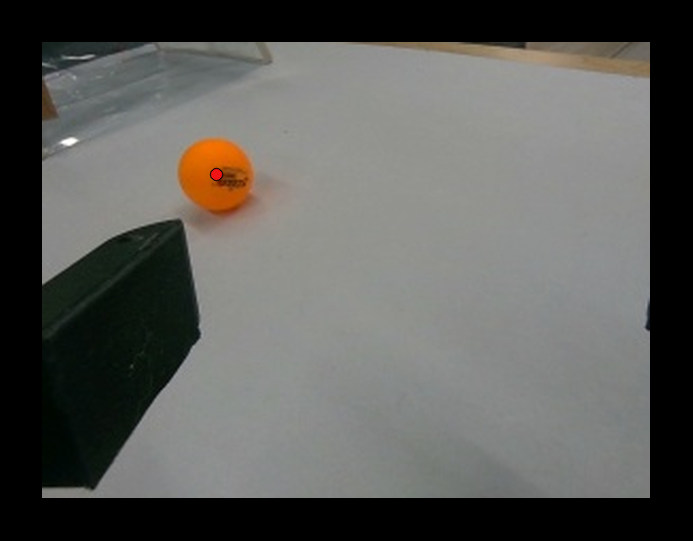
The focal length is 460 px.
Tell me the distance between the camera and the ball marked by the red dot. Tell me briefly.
9.7 inches.
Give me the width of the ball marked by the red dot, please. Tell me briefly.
Approximately 1.6 inches.
